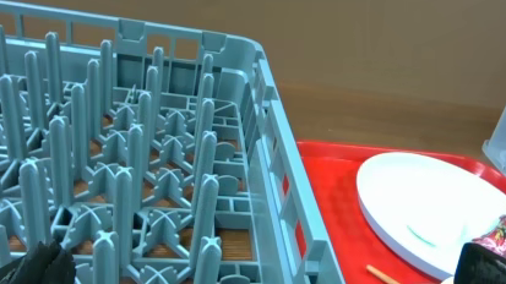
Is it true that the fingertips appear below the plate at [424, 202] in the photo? Yes.
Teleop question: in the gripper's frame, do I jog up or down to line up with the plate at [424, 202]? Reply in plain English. To aim directly at the plate at [424, 202], the end effector must shift, in its own frame, down.
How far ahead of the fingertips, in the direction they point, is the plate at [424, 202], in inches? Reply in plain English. The forward offset of the plate at [424, 202] from the gripper's fingertips along the tool axis is 10.6 inches.
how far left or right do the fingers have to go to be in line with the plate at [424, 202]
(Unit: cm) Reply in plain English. I need to move sideways to line up with the plate at [424, 202], and the move is 16.8 centimetres to the right.
